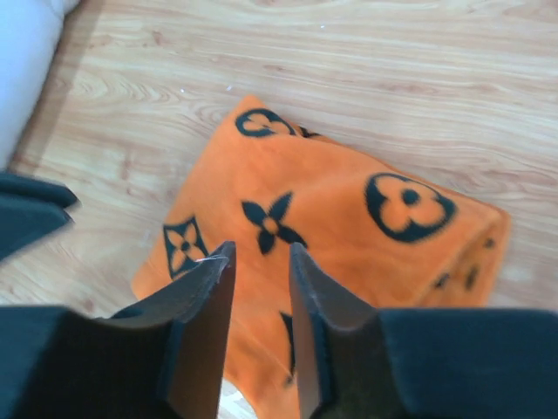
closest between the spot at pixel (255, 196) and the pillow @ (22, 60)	The spot at pixel (255, 196)
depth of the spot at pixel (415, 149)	32.0 cm
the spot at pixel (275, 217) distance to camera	24.4 cm
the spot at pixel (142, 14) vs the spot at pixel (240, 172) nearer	The spot at pixel (240, 172)
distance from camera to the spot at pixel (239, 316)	26.1 cm
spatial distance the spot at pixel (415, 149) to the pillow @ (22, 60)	49.7 cm
